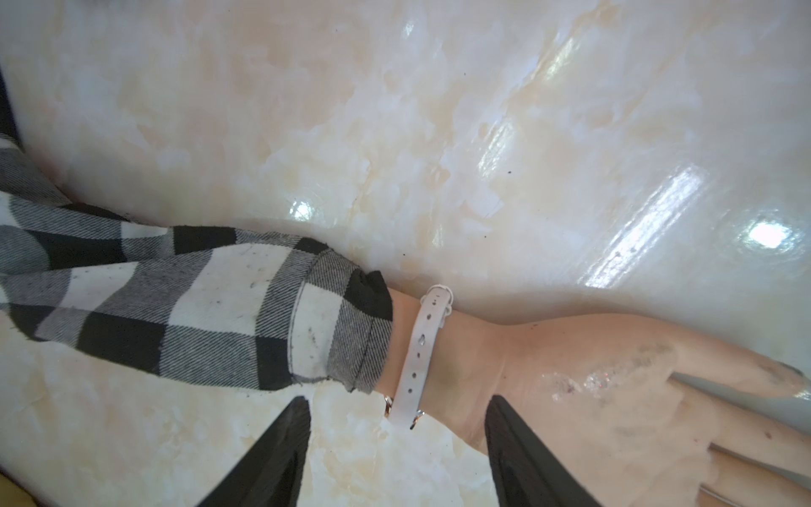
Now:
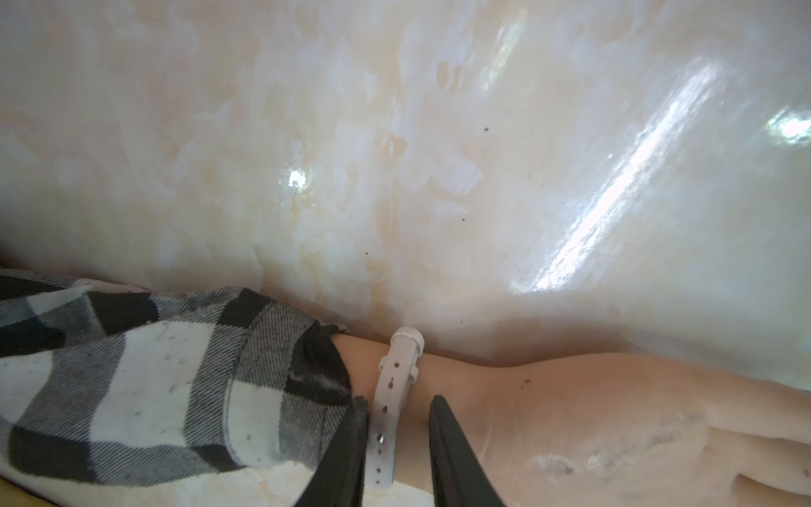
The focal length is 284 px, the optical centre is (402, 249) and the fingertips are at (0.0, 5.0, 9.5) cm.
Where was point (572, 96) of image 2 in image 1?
[572, 159]
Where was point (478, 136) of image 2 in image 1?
[503, 176]
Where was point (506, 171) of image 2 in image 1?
[522, 205]
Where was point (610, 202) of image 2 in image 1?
[596, 239]
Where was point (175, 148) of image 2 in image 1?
[268, 152]
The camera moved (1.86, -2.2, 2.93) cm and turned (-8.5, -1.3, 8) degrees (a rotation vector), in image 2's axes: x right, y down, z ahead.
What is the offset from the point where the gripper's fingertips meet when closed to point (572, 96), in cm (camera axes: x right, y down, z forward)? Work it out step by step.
Same point in image 1: (572, 159)
Lens distortion: small
With the camera's turn undone = (572, 159) rotated by (8.5, 1.3, -8) degrees = (574, 82)
Parallax in y = 82 - 96 = -14 px
Pixels from centre = 82 - 249 = -167 px
Depth = (focal length * move down - pixels from centre * move ahead) / parallax = (284 * (-2.2) - (-167) * 2.93) / (-14) = (-624.8 - (-489.31)) / (-14) = -135.49 / (-14) = 9.7 cm
Right of the camera ~ 5.8 cm
Down from the camera ~ -4.9 cm
From the fingertips = (right, down, depth) - fingertips = (5.8, -4.9, 9.7) - (0.0, 5.0, 9.5) = (5.8, -9.9, 0.2) cm
If I closed now, would that point be between the fingertips? no
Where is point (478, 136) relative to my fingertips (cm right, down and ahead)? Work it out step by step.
Same point in image 1: (503, 176)
Lens distortion: small
With the camera's turn undone = (503, 176) rotated by (8.5, 1.3, -8) degrees = (501, 113)
Parallax in x = 501 - 478 = 23 px
Pixels from centre = 501 - 402 = 99 px
Depth = (focal length * move right - pixels from centre * move ahead) / parallax = (284 * 1.86 - 99 * 2.93) / 23 = (528.24 - 290.07) / 23 = 238.17 / 23 = 10.4 cm
Right of the camera ~ 2.8 cm
Down from the camera ~ -3.8 cm
From the fingertips = (right, down, depth) - fingertips = (2.8, -3.8, 10.4) - (0.0, 5.0, 9.5) = (2.8, -8.8, 0.9) cm
If I closed now, would that point be between the fingertips? no
